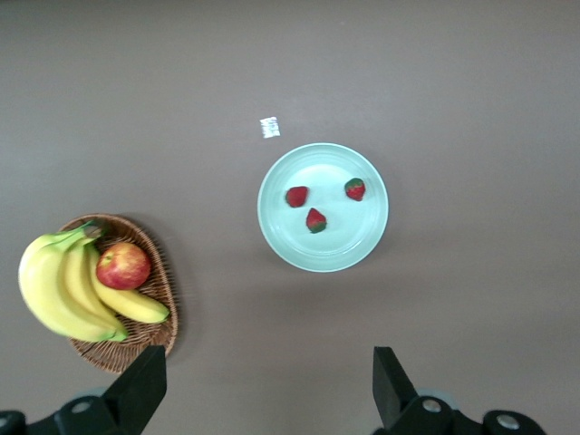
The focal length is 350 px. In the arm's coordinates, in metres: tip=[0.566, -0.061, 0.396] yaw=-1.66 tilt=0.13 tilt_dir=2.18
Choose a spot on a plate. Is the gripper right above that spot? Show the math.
Plate: pixel (316, 252)
Where the gripper would land: (310, 220)
Offset right in the image ≈ 0.009 m
Offset up in the image ≈ -0.054 m
Image right, in the arm's axes = (cos(yaw), sin(yaw)) = (cos(-1.66), sin(-1.66)) = (-0.089, -0.996)
Image up, in the arm's axes = (-sin(yaw), cos(yaw)) = (0.996, -0.089)
Move = offset right · image right + offset up · image up = 0.009 · (-0.089, -0.996) + (-0.054) · (0.996, -0.089) = (-0.055, -0.004) m
New position = tip + move = (0.566, -0.061) + (-0.055, -0.004) = (0.511, -0.065) m
Distance to move = √((-0.055)² + (-0.004)²) = 0.055 m
Lined up (within 0.02 m)? 0.055 ≥ 0.02, so no
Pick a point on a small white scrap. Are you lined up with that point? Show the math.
Small white scrap: pixel (268, 129)
Where the gripper would land: (310, 220)
Offset right in the image ≈ -0.065 m
Offset up in the image ≈ 0.140 m
Image right, in the arm's axes = (cos(yaw), sin(yaw)) = (cos(-1.66), sin(-1.66)) = (-0.089, -0.996)
Image up, in the arm's axes = (-sin(yaw), cos(yaw)) = (0.996, -0.089)
Move = offset right · image right + offset up · image up = -0.065 · (-0.089, -0.996) + 0.140 · (0.996, -0.089) = (0.145, 0.052) m
New position = tip + move = (0.566, -0.061) + (0.145, 0.052) = (0.711, -0.009) m
Distance to move = √(0.145² + 0.052²) = 0.154 m
Lined up (within 0.02 m)? 0.154 ≥ 0.02, so no
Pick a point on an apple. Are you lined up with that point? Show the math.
Apple: pixel (123, 264)
Where the gripper would land: (310, 220)
Offset right in the image ≈ -0.286 m
Offset up in the image ≈ -0.061 m
Image right, in the arm's axes = (cos(yaw), sin(yaw)) = (cos(-1.66), sin(-1.66)) = (-0.089, -0.996)
Image up, in the arm's axes = (-sin(yaw), cos(yaw)) = (0.996, -0.089)
Move = offset right · image right + offset up · image up = -0.286 · (-0.089, -0.996) + (-0.061) · (0.996, -0.089) = (-0.035, 0.290) m
New position = tip + move = (0.566, -0.061) + (-0.035, 0.290) = (0.531, 0.229) m
Distance to move = √((-0.035)² + 0.290²) = 0.292 m
Lined up (within 0.02 m)? 0.292 ≥ 0.02, so no
